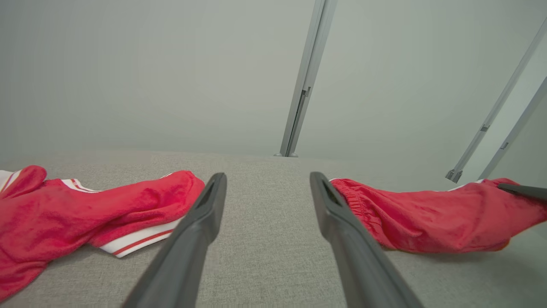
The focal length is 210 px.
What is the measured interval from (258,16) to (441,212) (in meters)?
0.639

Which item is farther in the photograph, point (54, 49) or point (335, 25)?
point (335, 25)

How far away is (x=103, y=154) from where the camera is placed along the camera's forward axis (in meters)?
0.368

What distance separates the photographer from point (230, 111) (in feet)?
2.256

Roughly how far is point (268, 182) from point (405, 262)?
0.755 ft

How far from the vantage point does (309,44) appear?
66.5 centimetres

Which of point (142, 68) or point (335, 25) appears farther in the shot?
point (335, 25)

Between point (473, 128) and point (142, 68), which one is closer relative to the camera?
point (142, 68)

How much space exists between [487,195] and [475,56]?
919mm

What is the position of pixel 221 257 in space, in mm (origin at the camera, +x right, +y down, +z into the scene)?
(-55, 101, 222)

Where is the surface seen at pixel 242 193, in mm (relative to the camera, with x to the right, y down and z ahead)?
(-48, 47, 325)

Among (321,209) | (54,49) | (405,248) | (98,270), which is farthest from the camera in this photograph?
(54,49)

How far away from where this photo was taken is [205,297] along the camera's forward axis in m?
0.185

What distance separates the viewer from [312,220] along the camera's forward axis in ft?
0.987

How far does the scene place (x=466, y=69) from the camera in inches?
34.00

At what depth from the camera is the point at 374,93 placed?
31.97 inches

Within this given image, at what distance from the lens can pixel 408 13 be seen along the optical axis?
0.696 metres

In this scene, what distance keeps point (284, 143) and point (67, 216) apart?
678mm

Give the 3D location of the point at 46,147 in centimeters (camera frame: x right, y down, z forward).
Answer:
(-66.0, -4.6, 57.7)

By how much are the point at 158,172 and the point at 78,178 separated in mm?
105

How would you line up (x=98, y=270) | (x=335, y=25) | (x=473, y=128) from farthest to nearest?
1. (x=473, y=128)
2. (x=335, y=25)
3. (x=98, y=270)

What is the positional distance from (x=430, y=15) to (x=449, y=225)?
828 mm

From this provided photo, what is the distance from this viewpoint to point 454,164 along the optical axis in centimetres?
115.5
